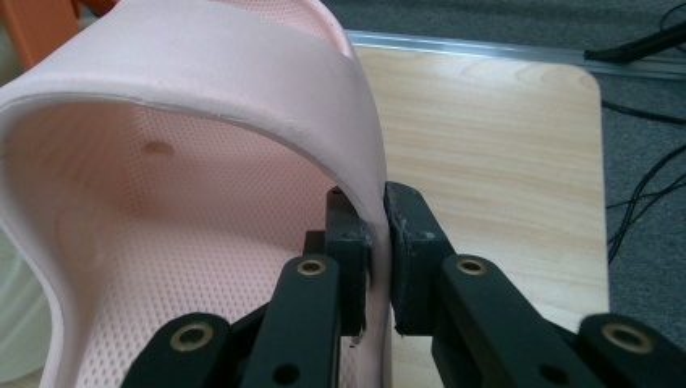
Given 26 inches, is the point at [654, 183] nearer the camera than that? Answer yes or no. No
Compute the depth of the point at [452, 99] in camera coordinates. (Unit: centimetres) 28.1 centimetres or so.
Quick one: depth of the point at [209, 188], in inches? Depth: 6.7 inches.
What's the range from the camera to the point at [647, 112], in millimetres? 983 millimetres from the camera.
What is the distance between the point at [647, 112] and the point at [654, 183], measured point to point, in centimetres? About 22.6 centimetres apart.
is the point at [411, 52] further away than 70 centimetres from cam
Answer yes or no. No
